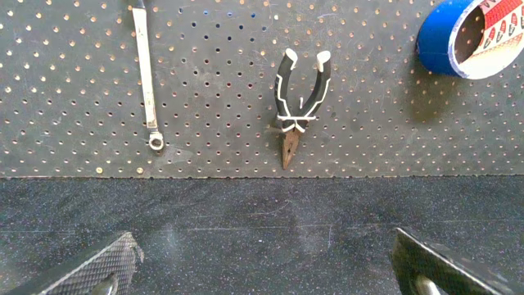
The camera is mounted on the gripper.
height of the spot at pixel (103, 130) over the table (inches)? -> 2.8 in.
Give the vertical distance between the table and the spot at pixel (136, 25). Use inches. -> 7.6 in.
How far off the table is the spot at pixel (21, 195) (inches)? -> 0.0 in.
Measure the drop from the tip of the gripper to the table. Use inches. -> 5.9 in.
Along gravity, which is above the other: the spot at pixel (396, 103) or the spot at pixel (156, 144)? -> The spot at pixel (396, 103).
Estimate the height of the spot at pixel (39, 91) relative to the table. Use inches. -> 4.6 in.
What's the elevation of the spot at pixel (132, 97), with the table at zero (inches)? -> 4.5 in.
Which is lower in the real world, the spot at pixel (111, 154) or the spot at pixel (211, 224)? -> The spot at pixel (211, 224).
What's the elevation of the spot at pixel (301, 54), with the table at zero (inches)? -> 6.8 in.
